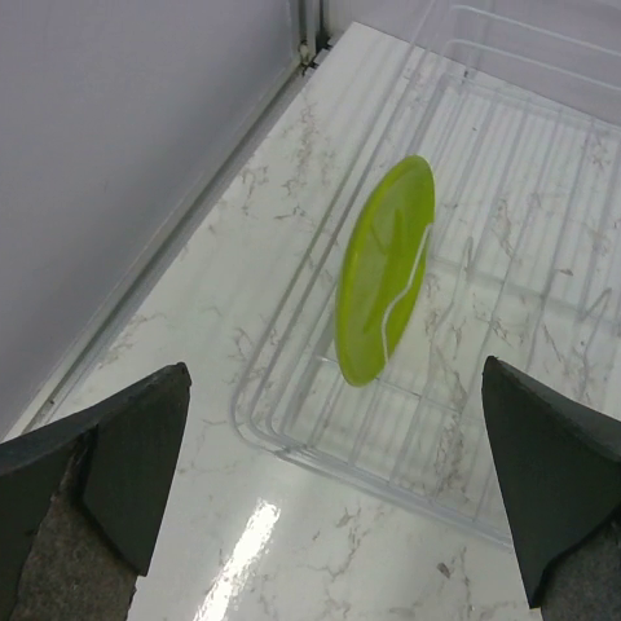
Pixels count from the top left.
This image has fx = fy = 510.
Q1. In which direction, left or right, would the rack at (586, 259) travel across the frame if it were brought toward the middle?
[A] right [B] left
A1. B

Q2. After spinning the image half a turn, is the rack at (586, 259) on the left-hand side?
[A] no [B] yes
A2. B

